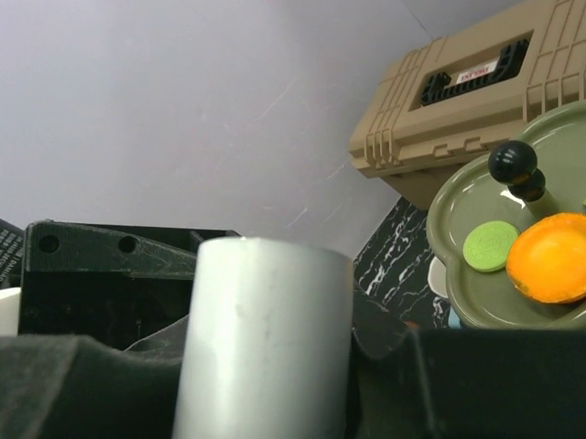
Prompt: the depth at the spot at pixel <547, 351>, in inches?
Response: roughly 1.2 inches

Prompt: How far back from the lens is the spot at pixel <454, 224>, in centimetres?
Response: roughly 34.2 centimetres

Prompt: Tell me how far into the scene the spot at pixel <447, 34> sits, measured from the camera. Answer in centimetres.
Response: roughly 77.8 centimetres

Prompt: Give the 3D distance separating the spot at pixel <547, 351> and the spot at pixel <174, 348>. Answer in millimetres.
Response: roughly 59 millimetres

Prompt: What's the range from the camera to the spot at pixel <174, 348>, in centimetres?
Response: roughly 7.1 centimetres

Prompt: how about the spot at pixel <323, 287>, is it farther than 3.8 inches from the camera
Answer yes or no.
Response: no

